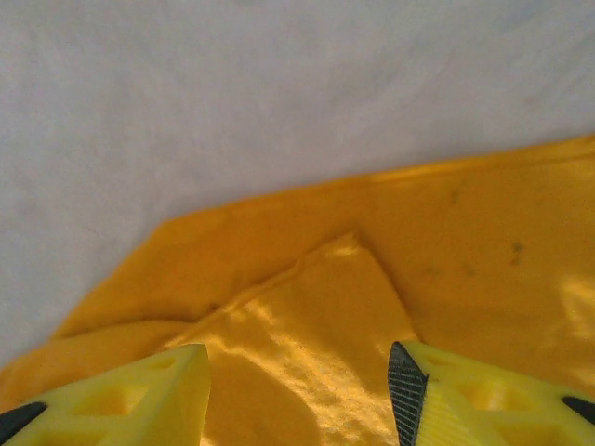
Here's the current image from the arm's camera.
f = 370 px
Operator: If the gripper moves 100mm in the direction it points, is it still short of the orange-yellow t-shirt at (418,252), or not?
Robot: No.
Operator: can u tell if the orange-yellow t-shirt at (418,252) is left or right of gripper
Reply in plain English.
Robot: The side of the gripper that the orange-yellow t-shirt at (418,252) is on is the right.
